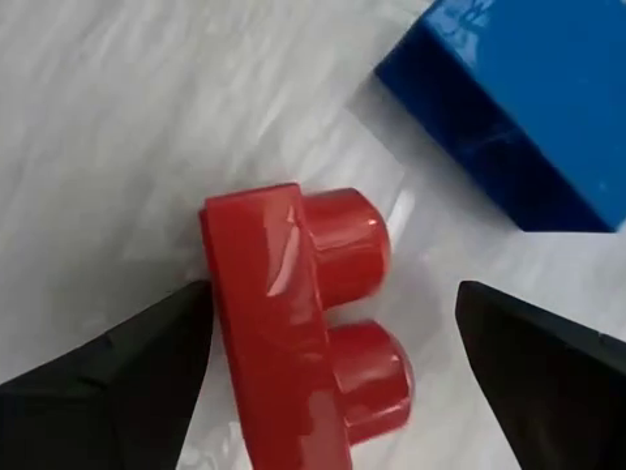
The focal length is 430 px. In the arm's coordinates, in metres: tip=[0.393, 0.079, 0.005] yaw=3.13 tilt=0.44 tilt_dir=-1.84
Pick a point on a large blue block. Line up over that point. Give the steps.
Large blue block: at (540, 84)
Where the gripper would land: (333, 309)
Offset right in the picture ≈ 0.040 m
Offset up in the picture ≈ 0.051 m
Picture right, in the arm's axes = (cos(yaw), sin(yaw)) = (cos(3.13), sin(3.13)) = (-1.000, 0.012)
Picture up, in the arm's axes = (-sin(yaw), cos(yaw)) = (-0.012, -1.000)
Move = offset right × picture right + offset up × picture up = 0.040 × (-1.000, 0.012) + 0.051 × (-0.012, -1.000) = (-0.041, -0.051) m
New position = tip + move = (0.393, 0.079) + (-0.041, -0.051) = (0.352, 0.028) m
Length of the move = √((-0.041)² + (-0.051)²) = 0.065 m
Lined up before the move (within 0.02 m)? 0.065 ≥ 0.02, so no
